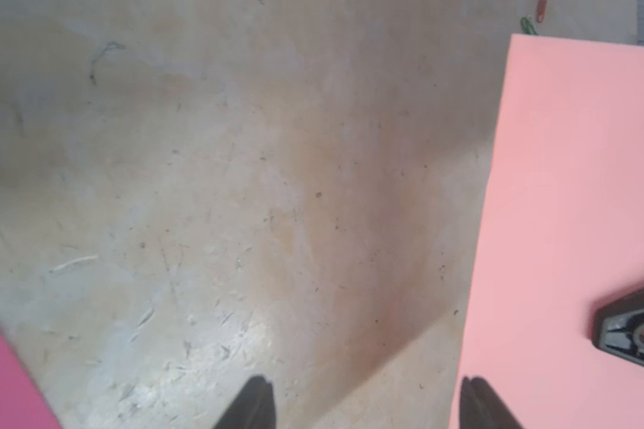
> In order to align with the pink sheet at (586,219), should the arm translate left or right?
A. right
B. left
A.
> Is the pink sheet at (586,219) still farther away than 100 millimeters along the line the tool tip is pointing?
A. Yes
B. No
B.
